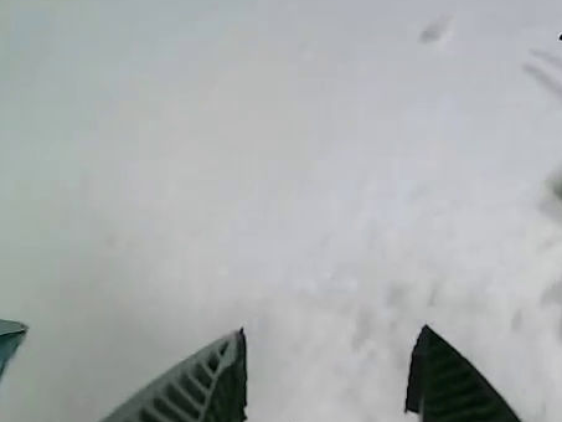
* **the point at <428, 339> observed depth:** 12 cm
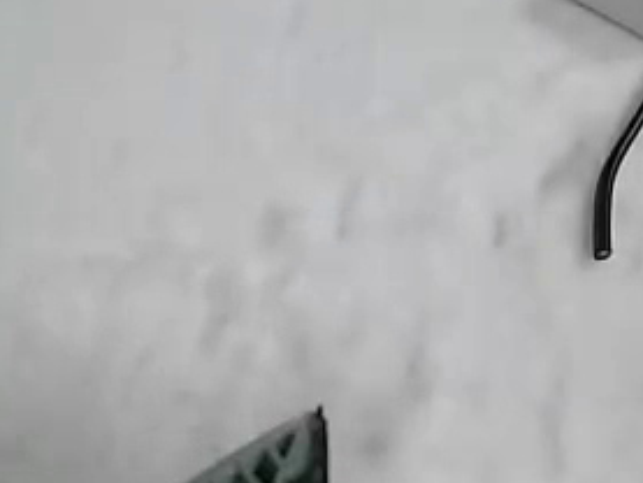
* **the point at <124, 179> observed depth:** 25 cm
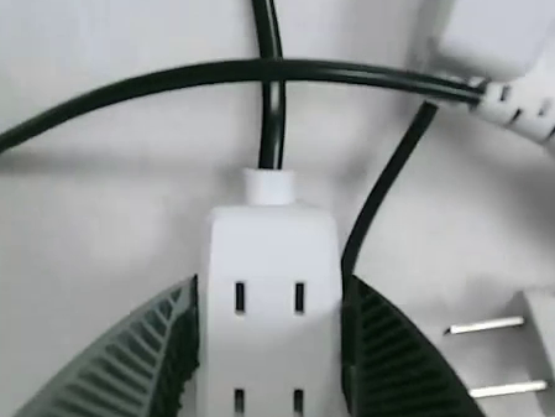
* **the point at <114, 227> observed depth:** 14 cm
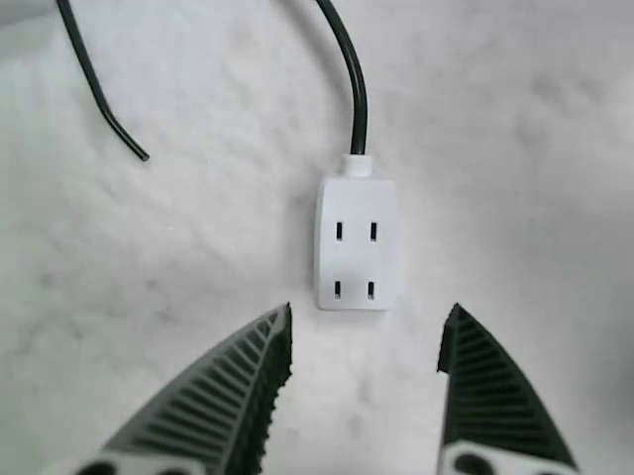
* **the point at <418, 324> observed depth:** 18 cm
